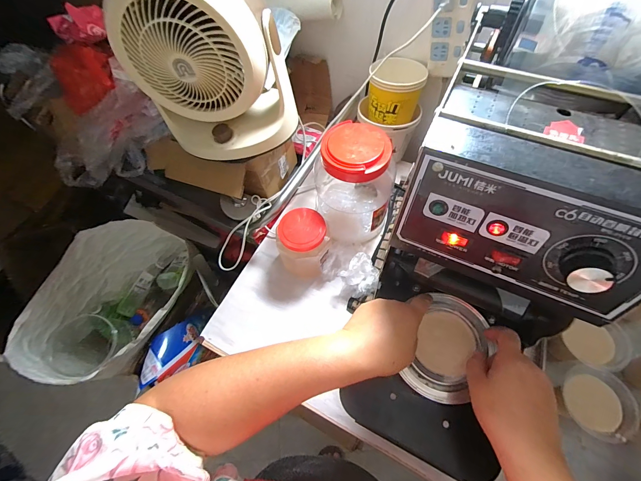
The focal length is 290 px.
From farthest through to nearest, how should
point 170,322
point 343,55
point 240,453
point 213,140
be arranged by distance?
1. point 240,453
2. point 170,322
3. point 343,55
4. point 213,140

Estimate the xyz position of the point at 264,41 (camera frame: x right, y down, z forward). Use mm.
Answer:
(-82, -290, 431)

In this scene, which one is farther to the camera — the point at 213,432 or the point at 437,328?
the point at 437,328

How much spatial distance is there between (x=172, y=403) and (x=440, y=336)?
304 mm

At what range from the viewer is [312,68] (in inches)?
31.29

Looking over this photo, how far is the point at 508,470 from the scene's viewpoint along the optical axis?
25.6 centimetres

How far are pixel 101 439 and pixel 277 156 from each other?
57.4cm

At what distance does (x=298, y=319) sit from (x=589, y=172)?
49.0cm

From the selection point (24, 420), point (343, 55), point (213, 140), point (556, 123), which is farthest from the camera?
point (24, 420)

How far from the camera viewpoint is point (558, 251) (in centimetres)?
24.1

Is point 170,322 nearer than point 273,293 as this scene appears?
No

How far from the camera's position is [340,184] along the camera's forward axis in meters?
0.691

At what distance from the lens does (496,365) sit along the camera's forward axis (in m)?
0.301

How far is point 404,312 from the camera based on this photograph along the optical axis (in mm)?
325

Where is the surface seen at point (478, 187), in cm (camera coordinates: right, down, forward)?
(12.9, -4.3, 24.1)

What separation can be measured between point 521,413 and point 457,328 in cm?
11.0

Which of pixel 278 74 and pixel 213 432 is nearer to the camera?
pixel 213 432

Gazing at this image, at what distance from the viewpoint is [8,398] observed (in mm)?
1151

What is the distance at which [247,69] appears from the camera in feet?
1.418

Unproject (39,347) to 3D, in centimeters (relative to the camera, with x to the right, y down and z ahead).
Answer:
(-66.0, 25.2, 69.2)

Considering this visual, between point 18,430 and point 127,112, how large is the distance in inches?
57.69

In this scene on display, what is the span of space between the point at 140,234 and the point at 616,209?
0.960 metres

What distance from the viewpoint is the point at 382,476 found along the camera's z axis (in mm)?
1080
